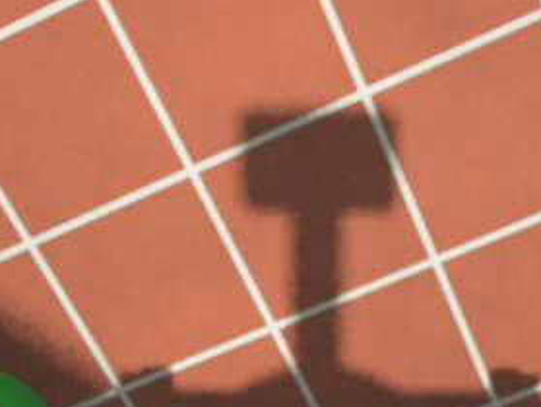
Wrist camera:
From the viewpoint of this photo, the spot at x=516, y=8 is 18.7 centimetres away.
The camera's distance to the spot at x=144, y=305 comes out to 21.7 centimetres.
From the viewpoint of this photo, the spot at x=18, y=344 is 22.4 centimetres away.
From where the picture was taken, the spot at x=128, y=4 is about 19.6 centimetres away.
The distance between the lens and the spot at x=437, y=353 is 21.4 centimetres.
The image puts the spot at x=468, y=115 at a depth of 19.5 centimetres.
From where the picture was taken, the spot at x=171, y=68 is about 19.9 centimetres away.
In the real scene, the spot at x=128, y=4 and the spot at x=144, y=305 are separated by 8.2 centimetres, point to point.
